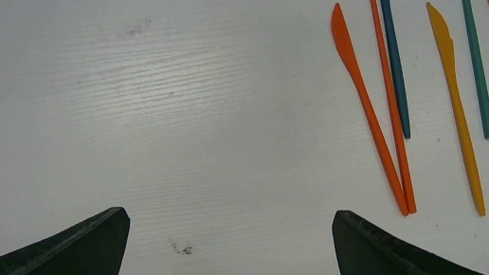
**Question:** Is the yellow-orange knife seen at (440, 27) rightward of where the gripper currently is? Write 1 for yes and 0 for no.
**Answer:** 1

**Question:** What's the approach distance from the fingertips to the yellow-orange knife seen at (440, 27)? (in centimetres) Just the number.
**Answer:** 21.5

